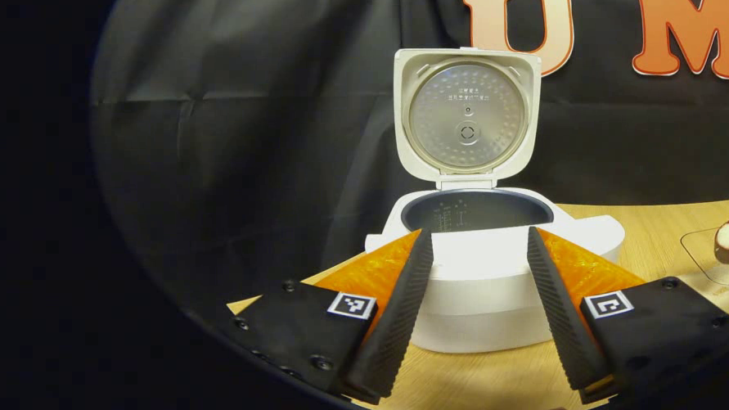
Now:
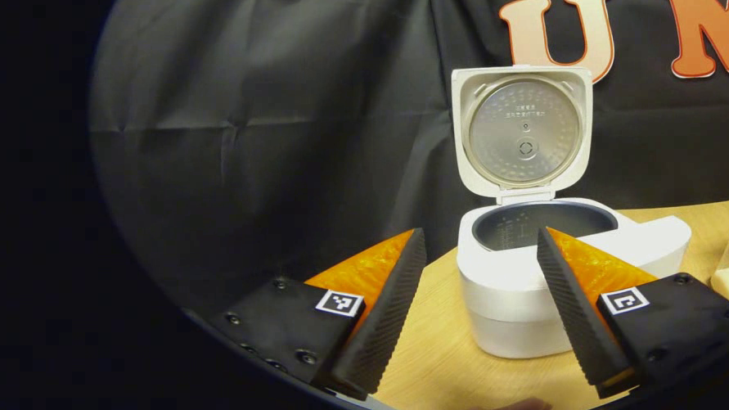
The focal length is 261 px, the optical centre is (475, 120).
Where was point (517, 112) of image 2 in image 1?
[460, 95]
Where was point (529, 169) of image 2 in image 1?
[470, 155]
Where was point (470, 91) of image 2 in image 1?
[412, 70]
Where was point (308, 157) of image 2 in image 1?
[261, 134]
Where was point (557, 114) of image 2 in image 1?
[502, 100]
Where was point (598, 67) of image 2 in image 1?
[555, 57]
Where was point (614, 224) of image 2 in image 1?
[549, 217]
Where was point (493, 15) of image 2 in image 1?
[457, 1]
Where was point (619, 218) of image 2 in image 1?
[556, 212]
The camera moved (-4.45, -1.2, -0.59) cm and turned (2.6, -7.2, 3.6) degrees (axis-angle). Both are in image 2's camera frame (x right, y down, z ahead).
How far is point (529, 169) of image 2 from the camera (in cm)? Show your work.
In image 1: (470, 155)
Lens distortion: too large to triangulate
Depth: about 45.5 cm
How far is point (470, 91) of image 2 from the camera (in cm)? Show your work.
In image 1: (412, 70)
Lens distortion: too large to triangulate
Depth: about 42.3 cm
